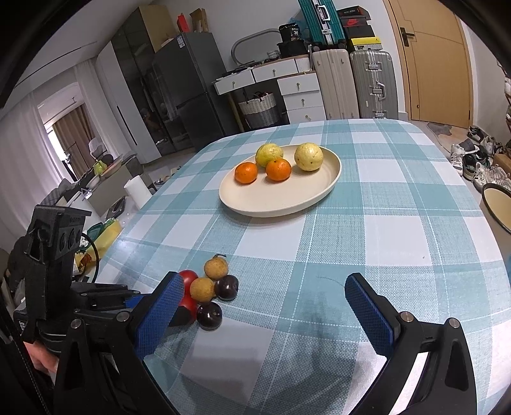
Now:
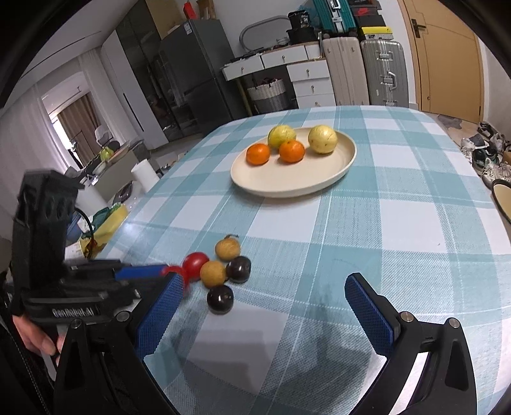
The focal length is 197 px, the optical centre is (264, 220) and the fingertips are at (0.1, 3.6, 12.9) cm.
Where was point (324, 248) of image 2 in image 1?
[308, 266]
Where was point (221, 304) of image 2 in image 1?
[210, 320]
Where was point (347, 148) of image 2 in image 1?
[332, 165]
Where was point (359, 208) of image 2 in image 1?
[344, 225]
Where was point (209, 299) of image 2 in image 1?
[199, 316]
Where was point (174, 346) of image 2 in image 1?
[167, 360]
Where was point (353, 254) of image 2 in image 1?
[337, 271]
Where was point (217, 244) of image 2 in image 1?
[206, 263]
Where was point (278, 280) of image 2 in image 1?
[264, 297]
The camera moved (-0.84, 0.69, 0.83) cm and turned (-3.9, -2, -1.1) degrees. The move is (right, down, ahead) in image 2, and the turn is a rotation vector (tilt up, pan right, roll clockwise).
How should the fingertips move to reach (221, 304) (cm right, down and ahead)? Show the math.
Same point in image 1: (210, 320)
Lens distortion: too large to triangulate
Estimated depth ≈ 16.3 cm
Right of the camera ≈ -3.9 cm
Down from the camera ≈ 7.5 cm
Offset = (right, down, depth) − fingertips = (-3.9, 7.5, 16.3) − (0.1, 3.6, 12.9) = (-4.0, 3.9, 3.4) cm
Would closing now pinch that exact spot? no
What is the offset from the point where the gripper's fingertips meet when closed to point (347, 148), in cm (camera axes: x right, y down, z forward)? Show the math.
Same point in image 1: (332, 165)
Lens distortion: too large to triangulate
Estimated depth ≈ 28.1 cm
Right of the camera ≈ 13.3 cm
Down from the camera ≈ -11.6 cm
Offset = (right, down, depth) − fingertips = (13.3, -11.6, 28.1) − (0.1, 3.6, 12.9) = (13.2, -15.2, 15.2) cm
Would closing now pinch that exact spot? no
